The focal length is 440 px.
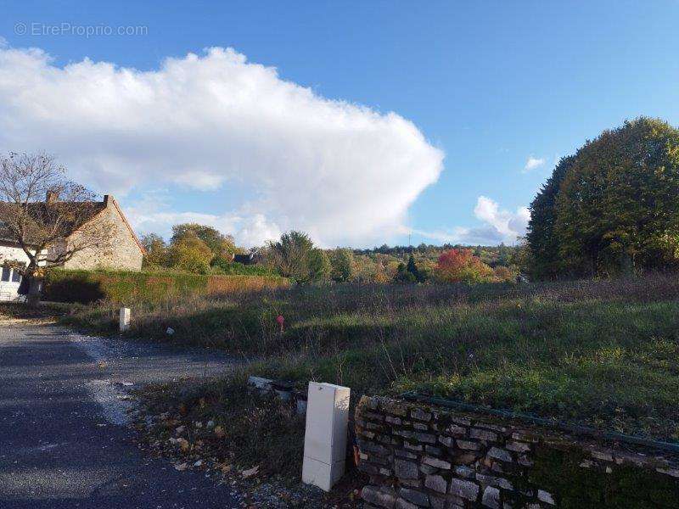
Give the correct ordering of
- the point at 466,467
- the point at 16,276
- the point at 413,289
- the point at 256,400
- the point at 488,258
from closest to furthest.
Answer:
the point at 466,467, the point at 256,400, the point at 413,289, the point at 16,276, the point at 488,258

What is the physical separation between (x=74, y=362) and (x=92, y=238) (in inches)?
534

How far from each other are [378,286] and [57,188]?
55.1 ft

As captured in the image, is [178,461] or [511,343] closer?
[178,461]

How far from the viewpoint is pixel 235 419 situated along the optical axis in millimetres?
5812

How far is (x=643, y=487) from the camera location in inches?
103

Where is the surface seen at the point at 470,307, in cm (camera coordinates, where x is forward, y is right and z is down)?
(929, 276, 111)

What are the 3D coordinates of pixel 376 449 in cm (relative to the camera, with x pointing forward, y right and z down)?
(394, 33, 174)

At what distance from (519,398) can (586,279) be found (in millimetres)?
10815

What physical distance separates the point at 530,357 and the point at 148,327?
42.1ft

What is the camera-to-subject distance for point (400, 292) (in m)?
13.3

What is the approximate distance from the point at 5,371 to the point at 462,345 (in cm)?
944

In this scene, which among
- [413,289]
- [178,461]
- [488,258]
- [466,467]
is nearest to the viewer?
[466,467]

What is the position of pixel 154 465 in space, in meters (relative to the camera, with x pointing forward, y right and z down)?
(5.06, -2.11, 2.42)

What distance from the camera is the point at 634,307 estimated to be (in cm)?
696

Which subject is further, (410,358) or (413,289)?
(413,289)

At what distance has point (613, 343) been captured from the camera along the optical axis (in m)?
5.31

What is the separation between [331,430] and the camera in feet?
14.2

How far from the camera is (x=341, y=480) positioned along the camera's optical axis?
439 centimetres

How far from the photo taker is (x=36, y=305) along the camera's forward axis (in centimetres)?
2231

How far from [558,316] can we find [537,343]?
142 centimetres

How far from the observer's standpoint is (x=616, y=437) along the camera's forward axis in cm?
299

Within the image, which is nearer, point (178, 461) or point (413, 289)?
point (178, 461)
